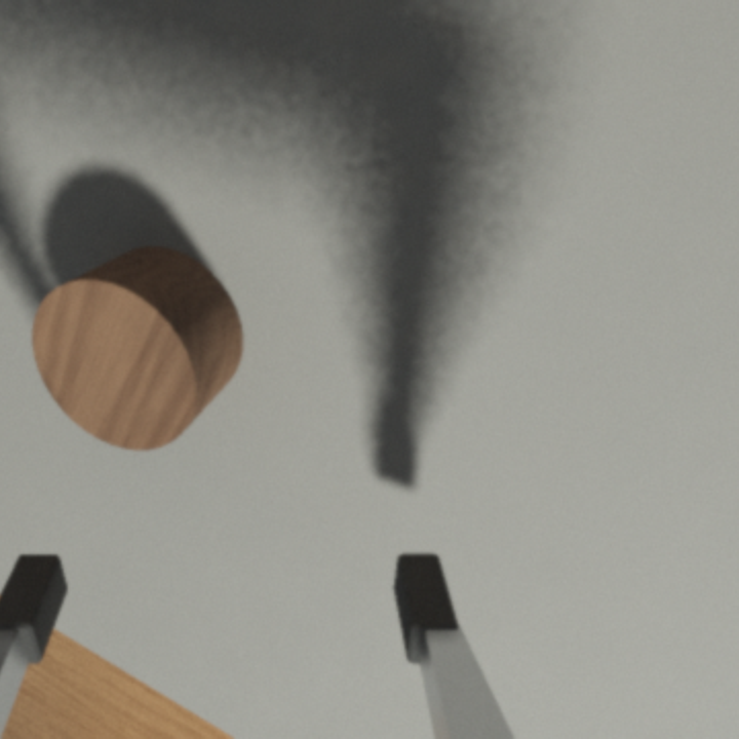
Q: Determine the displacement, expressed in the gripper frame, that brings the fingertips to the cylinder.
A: 0.015 meters left; 0.039 meters up; 0.015 meters forward.
